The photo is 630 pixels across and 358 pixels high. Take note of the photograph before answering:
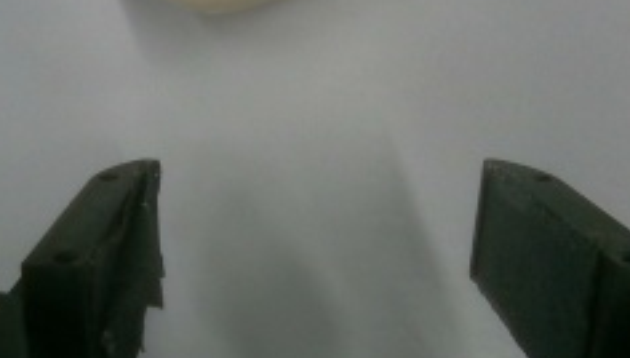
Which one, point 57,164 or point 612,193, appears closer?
point 57,164

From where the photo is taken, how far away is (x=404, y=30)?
0.13 meters

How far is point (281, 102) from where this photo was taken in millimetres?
129

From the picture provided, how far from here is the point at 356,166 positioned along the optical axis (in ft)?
0.43

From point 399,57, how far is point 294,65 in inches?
0.94

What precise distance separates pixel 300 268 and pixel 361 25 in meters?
0.06

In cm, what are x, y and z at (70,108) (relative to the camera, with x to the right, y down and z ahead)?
(-5.3, -1.5, 12.1)

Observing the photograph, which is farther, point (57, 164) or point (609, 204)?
point (609, 204)

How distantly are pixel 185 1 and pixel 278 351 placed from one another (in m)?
0.08

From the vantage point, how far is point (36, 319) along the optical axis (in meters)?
0.07

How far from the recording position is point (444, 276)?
136mm

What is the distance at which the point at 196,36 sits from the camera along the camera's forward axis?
12.5 cm

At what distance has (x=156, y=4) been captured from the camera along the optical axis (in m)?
0.12

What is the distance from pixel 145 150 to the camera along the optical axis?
0.12 meters

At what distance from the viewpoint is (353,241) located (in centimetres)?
13.3

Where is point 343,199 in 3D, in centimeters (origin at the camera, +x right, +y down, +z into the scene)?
(0.6, 0.4, 13.2)

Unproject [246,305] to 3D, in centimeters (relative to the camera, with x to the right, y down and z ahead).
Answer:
(-1.5, 2.8, 12.9)

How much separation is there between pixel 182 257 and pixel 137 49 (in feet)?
0.15

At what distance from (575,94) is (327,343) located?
81 mm

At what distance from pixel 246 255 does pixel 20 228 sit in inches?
1.96
